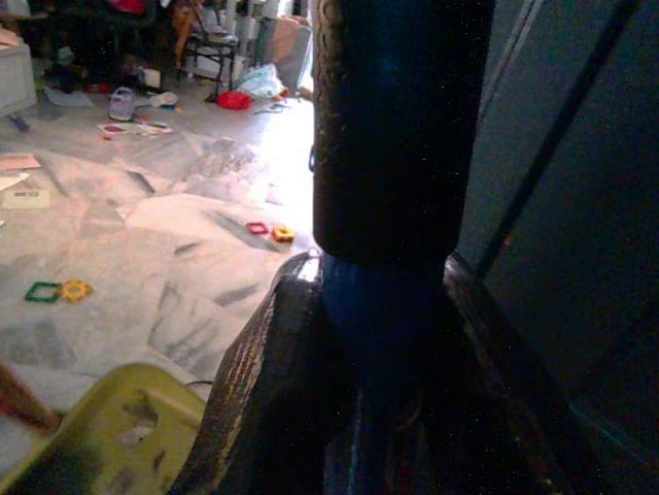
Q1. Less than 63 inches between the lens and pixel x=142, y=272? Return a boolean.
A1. True

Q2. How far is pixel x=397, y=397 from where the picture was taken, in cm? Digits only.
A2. 7.2

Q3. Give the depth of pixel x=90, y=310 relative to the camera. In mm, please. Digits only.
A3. 1108

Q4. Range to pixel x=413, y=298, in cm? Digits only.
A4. 6.3

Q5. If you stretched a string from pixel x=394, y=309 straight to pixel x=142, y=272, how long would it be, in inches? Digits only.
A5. 52.8

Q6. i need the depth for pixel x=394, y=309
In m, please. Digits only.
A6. 0.063

